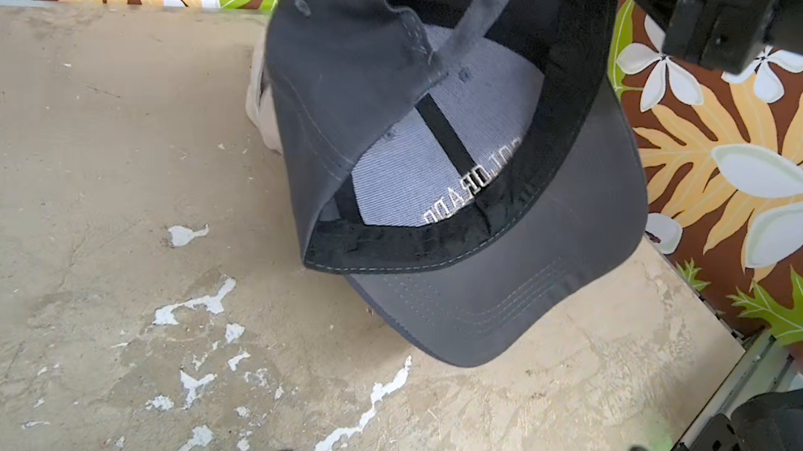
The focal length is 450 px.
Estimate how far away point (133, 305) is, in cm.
34.0
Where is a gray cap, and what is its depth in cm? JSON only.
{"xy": [382, 44], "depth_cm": 19.5}
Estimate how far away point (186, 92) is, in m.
0.491
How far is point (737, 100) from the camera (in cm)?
60.0
